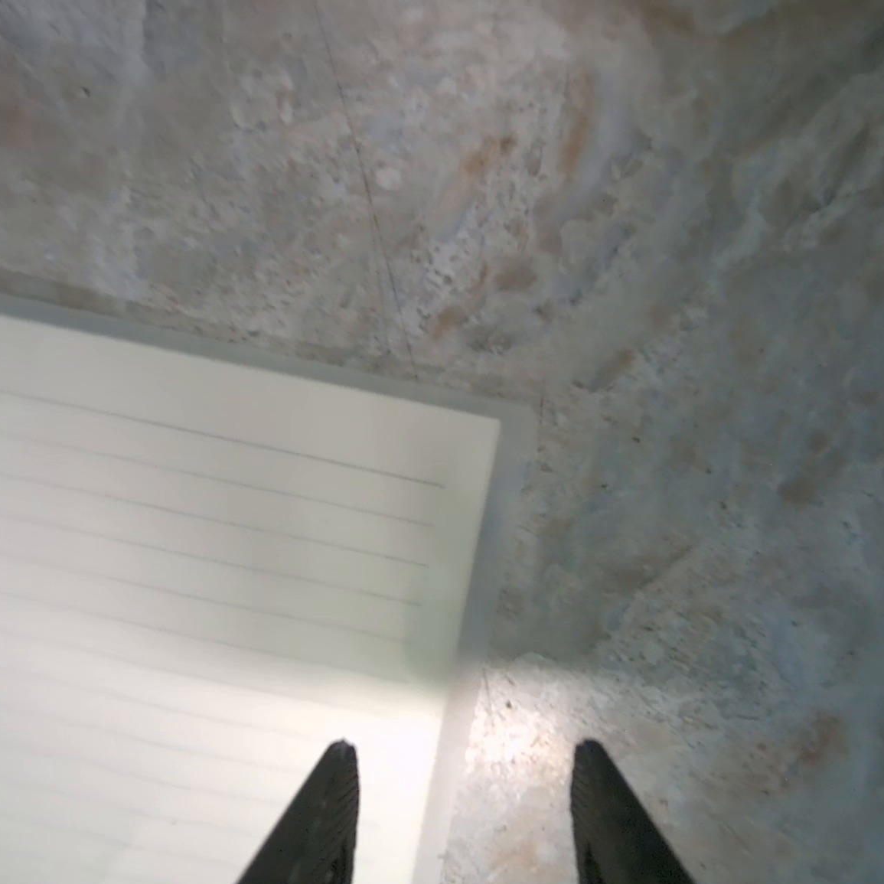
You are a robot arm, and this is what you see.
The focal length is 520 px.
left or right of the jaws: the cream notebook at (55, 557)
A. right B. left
B
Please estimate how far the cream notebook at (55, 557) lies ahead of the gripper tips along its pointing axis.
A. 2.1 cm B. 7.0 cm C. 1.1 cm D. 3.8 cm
D
